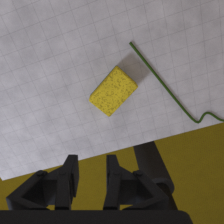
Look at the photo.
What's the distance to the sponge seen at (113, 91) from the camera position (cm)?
Roughly 39.6 cm from the viewpoint.
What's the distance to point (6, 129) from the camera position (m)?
About 0.466 m from the camera.
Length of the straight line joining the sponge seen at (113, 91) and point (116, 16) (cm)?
approx 15.5 cm
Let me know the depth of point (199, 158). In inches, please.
Roughly 53.6 in.
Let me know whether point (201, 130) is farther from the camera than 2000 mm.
no
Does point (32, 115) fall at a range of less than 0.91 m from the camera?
yes
